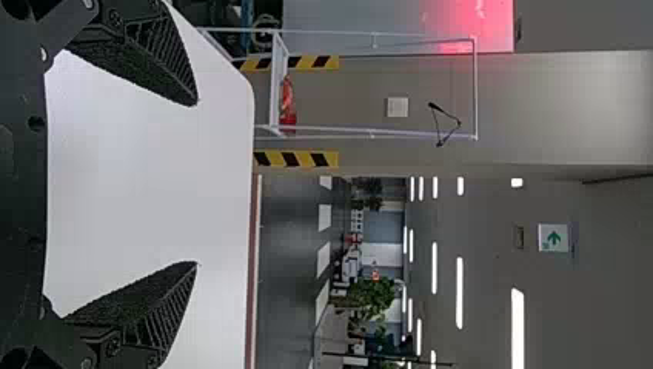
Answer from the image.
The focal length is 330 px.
Assess if the spot at pixel (x=472, y=254) is at a larger distance from the camera than the spot at pixel (x=388, y=200). Return a boolean. false
What distance separates the spot at pixel (x=381, y=262) from the camera? Tell me briefly. 11.06m, roughly.
I need to know: is the spot at pixel (x=624, y=42) over 4m from the camera? Return a boolean. false
